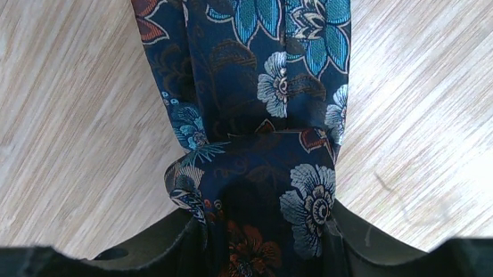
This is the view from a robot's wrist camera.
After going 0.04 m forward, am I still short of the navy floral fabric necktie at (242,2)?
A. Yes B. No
B
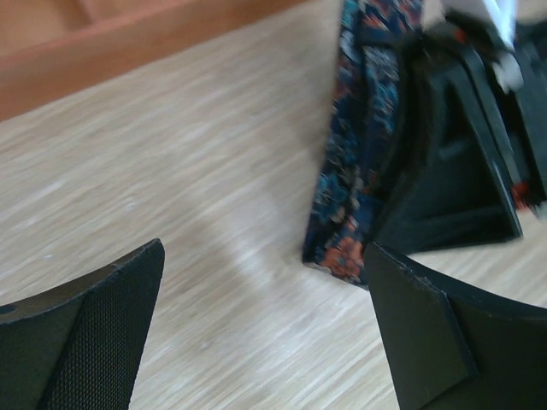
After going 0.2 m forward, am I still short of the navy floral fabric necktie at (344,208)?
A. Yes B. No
B
